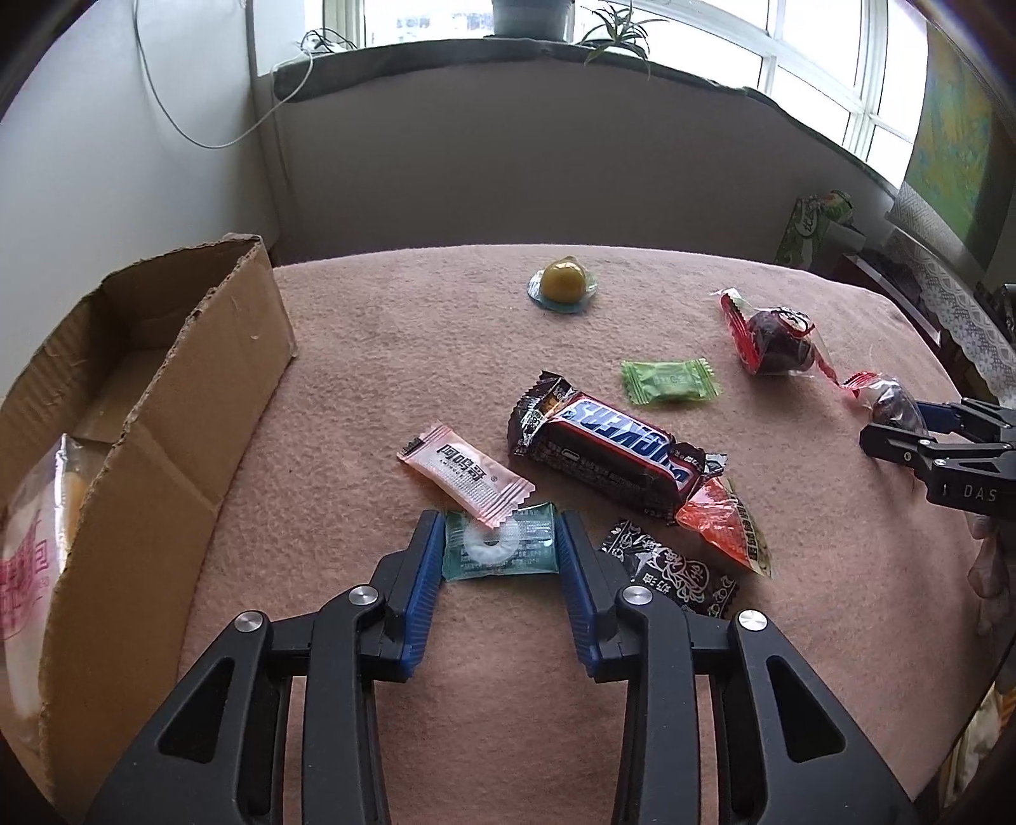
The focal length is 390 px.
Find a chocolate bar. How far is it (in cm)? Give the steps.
Position in the image: (559, 425)
Opposite edges: (594, 487), (629, 415)
Size in the image = √((629 - 594)² + (487 - 415)²) = 80 px
Physical size ≈ 2.9 cm
Depth = focal length × physical size / size in the image = 390 × 2.9 / 80 = 14.1 cm
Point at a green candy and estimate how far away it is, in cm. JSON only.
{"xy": [672, 379], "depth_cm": 16.8}
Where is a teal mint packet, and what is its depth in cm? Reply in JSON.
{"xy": [516, 548], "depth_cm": 11.7}
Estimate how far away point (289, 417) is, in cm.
15.2
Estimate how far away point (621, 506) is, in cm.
13.3
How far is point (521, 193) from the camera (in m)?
0.598
